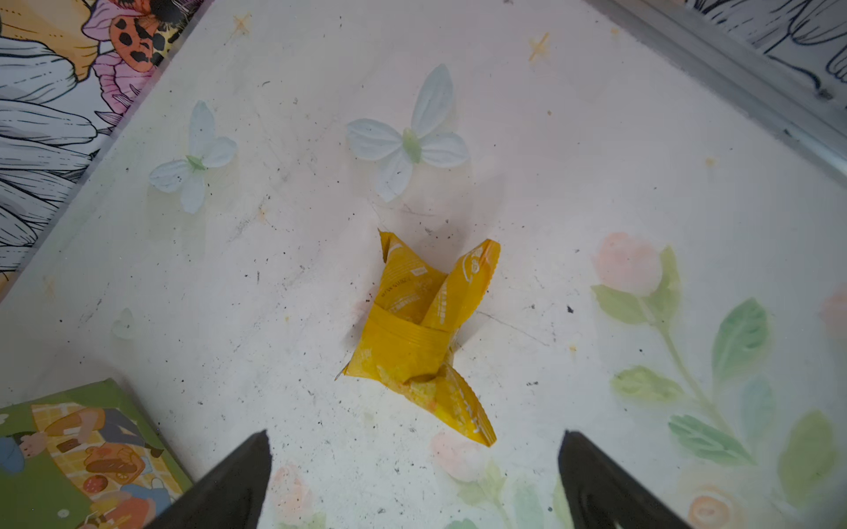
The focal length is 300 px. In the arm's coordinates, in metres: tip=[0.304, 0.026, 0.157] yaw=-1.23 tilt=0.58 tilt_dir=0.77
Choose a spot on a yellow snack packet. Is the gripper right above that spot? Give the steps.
Yellow snack packet: pixel (404, 348)
Spot straight below the gripper: (445, 385)
Offset right in the picture ~ -0.020 m
Offset up in the picture ~ 0.020 m
Picture right, in the arm's axes = (cos(yaw), sin(yaw)) = (cos(-1.23), sin(-1.23)) = (0.334, -0.942)
Picture up, in the arm's axes = (-sin(yaw), cos(yaw)) = (0.942, 0.334)
Move = offset right * picture right + offset up * picture up = -0.020 * (0.334, -0.942) + 0.020 * (0.942, 0.334) = (0.012, 0.026) m
New position = tip + move = (0.304, 0.026) + (0.012, 0.026) = (0.316, 0.052) m
Distance to move = sqrt(0.012**2 + 0.026**2) = 0.029 m
Lined up (within 0.02 m)? 0.029 >= 0.02, so no
